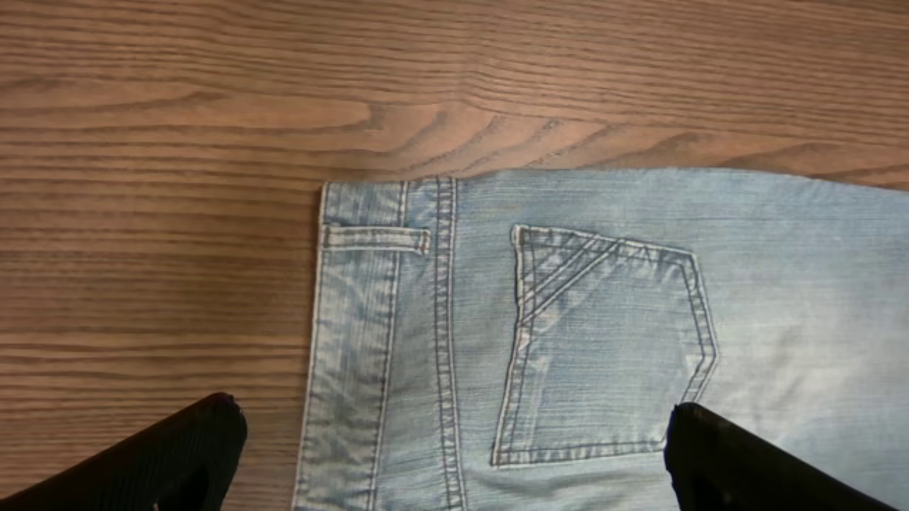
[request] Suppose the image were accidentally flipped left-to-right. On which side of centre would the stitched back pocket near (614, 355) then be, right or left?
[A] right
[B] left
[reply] [B]
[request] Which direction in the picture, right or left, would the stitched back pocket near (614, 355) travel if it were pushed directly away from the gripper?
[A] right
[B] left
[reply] [A]
